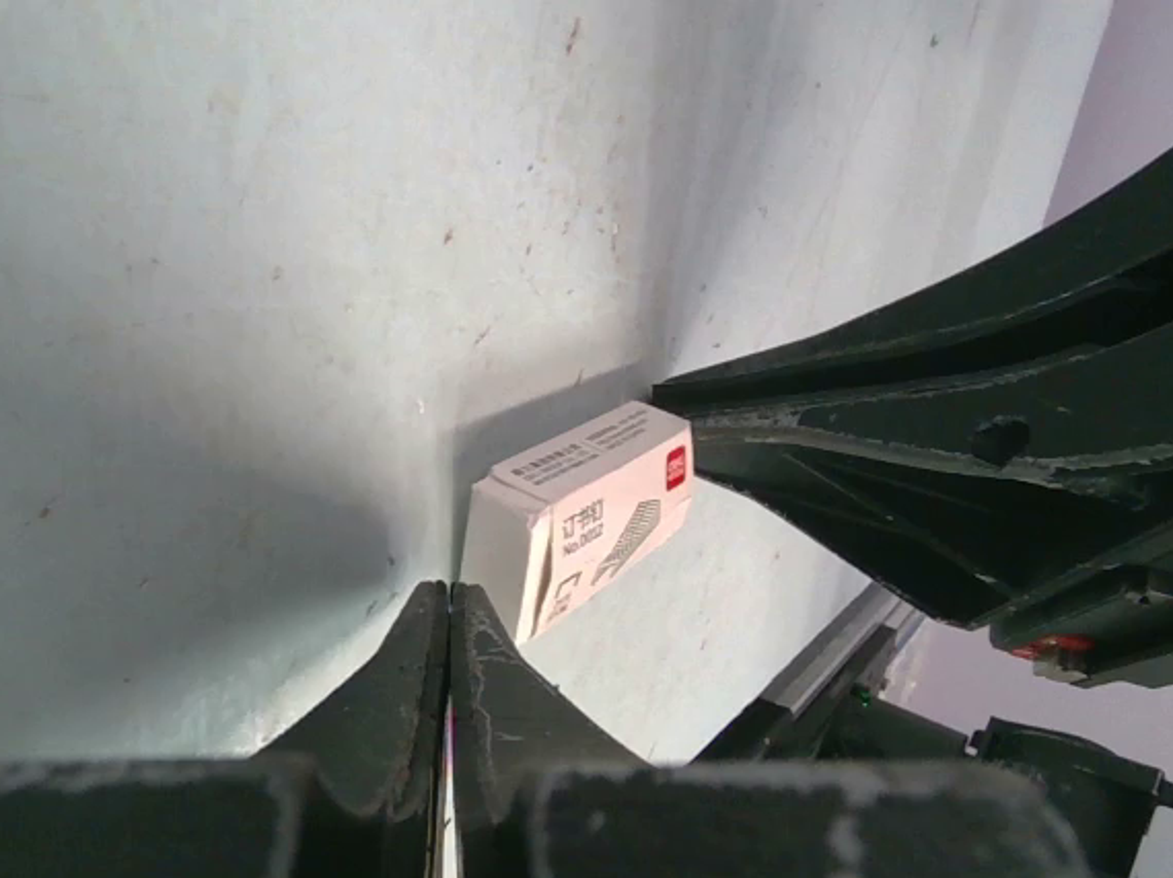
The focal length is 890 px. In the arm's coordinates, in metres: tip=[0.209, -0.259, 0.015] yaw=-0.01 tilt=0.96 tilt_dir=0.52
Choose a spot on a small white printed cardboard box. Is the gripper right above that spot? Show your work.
Small white printed cardboard box: at (583, 502)
Where the gripper would land: (403, 582)
Error right in the picture ≈ 0.028 m
Error up in the picture ≈ 0.010 m
Picture right, in the arm's axes = (cos(yaw), sin(yaw)) = (cos(-0.01), sin(-0.01)) = (1.000, -0.010)
Picture up, in the arm's axes = (-sin(yaw), cos(yaw)) = (0.010, 1.000)
Move = error right × picture right + error up × picture up = 0.028 × (1.000, -0.010) + 0.010 × (0.010, 1.000) = (0.028, 0.010) m
Target = tip + move = (0.209, -0.259) + (0.028, 0.010) = (0.237, -0.249) m
Distance to move = √(0.028² + 0.010²) = 0.030 m
Lined up (within 0.02 m)? 0.030 ≥ 0.02, so no
